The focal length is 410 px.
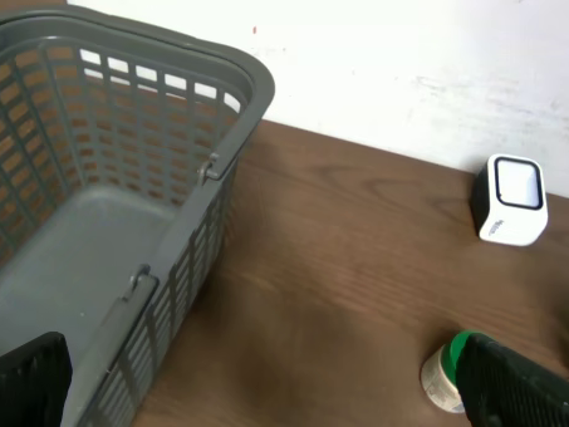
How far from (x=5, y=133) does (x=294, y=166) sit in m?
0.430

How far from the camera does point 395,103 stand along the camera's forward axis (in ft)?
2.296

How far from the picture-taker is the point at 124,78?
1.471 ft

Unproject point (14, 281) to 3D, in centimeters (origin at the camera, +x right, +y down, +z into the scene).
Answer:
(-34.2, 8.7, 49.3)

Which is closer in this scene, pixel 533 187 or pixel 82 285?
pixel 82 285

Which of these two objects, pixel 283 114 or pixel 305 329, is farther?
pixel 283 114

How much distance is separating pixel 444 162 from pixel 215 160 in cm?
57.2

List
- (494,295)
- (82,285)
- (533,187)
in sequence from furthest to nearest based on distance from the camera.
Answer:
1. (533,187)
2. (494,295)
3. (82,285)

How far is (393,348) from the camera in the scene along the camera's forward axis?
0.527 metres

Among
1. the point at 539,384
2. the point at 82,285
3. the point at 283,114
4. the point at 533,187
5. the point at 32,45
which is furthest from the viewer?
the point at 283,114

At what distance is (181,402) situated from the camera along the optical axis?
0.451 meters

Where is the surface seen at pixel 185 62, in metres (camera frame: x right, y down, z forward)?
(-0.102, -0.155, 0.411)

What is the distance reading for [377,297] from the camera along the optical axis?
57.2 cm

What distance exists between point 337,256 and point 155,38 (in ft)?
1.232

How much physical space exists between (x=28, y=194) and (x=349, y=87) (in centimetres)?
51.6

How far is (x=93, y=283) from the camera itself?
1.675ft

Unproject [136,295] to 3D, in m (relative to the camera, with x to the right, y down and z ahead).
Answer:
(-0.086, 0.048, 0.231)

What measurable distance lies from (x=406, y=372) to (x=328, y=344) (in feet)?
0.326

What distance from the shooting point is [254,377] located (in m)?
0.480

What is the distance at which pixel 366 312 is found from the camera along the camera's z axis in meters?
0.554

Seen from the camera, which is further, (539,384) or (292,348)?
(292,348)

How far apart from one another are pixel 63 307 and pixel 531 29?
0.719 m

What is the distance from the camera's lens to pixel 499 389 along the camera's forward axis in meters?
0.081
